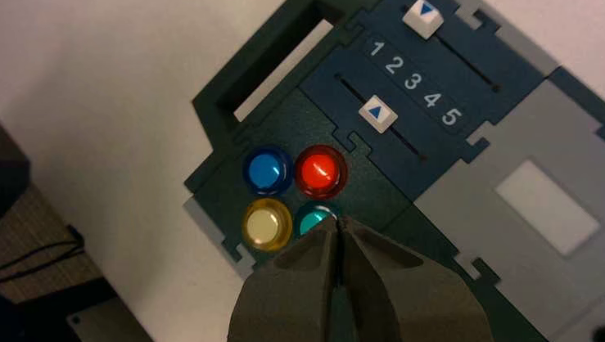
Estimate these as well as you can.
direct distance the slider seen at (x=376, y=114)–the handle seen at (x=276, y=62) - 9 centimeters
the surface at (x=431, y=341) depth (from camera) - 7 centimeters
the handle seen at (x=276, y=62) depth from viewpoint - 24 centimeters
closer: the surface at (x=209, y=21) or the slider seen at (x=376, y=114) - the slider seen at (x=376, y=114)
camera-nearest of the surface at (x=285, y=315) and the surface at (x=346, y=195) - the surface at (x=285, y=315)
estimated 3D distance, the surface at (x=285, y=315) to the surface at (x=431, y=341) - 3 centimeters
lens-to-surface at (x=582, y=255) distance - 17 centimeters
